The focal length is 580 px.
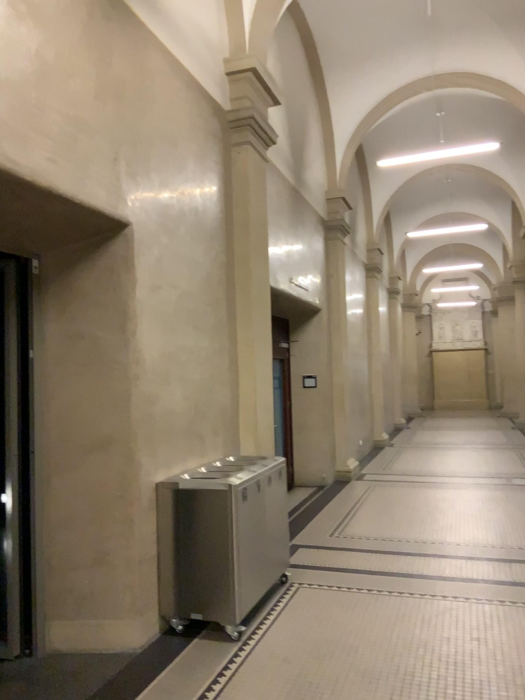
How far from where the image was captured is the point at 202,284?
4.89 metres

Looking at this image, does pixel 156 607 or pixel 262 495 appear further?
pixel 262 495

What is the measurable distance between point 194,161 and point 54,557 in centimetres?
319

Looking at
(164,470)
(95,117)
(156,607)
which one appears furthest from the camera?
(164,470)

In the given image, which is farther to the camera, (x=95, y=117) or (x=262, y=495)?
(x=262, y=495)

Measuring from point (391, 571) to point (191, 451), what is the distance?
1.90 meters

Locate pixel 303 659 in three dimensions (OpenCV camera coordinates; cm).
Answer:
(25, 188, 345)

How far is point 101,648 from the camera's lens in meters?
3.65

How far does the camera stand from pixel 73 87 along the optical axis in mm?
3303

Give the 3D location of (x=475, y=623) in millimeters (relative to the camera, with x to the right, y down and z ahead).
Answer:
(1406, 1843, 3818)

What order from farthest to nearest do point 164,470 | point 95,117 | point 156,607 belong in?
point 164,470
point 156,607
point 95,117

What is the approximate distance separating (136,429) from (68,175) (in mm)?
1654

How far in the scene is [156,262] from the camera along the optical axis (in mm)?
4137

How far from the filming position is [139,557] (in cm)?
382

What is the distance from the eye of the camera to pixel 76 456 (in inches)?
148

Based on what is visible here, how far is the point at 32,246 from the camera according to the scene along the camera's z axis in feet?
12.1

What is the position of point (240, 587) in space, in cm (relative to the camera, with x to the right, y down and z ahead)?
(-14, 163, 386)

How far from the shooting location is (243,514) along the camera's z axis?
393 centimetres

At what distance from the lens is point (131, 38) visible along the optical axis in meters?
3.98

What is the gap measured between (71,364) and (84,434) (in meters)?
0.47

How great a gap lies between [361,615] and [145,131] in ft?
12.0

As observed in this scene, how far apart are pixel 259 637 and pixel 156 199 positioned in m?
3.05

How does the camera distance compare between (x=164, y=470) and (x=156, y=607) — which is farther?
(x=164, y=470)
